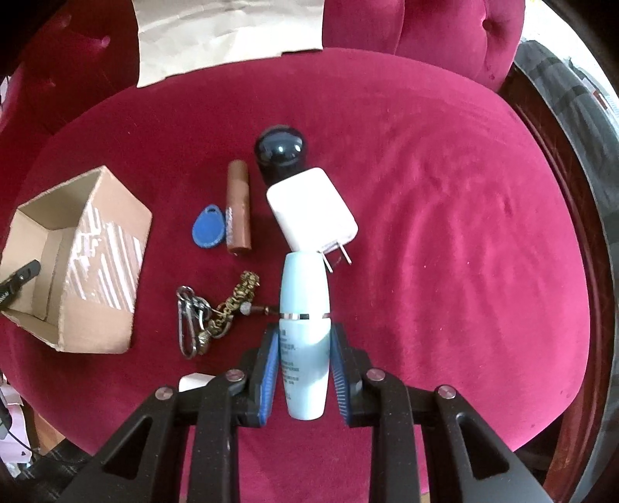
From where the camera stands, is the brown tube at (x=238, y=208) or the small white plug at (x=194, y=381) closer? the small white plug
The red cushion at (x=464, y=232) from the pale blue bottle at (x=305, y=294), distance? Give it in cm. 15.7 centimeters
Say which is nearer to the lens: the red cushion at (x=464, y=232) or the pale blue bottle at (x=305, y=294). the pale blue bottle
7.4 centimeters — is the blue key fob at (x=208, y=228) closer than that to the camera? no
I want to know how far the white charger at (x=311, y=212) is from the keychain at (x=216, y=313). Give it in cm. 9.2 centimeters
Work out how far the white charger at (x=311, y=212) is from the camera's viewpoint. Give it in cm. 14.4 centimeters
Looking at this photo, what's the depth of pixel (x=315, y=447)? Give it in cm. 12.9 centimeters
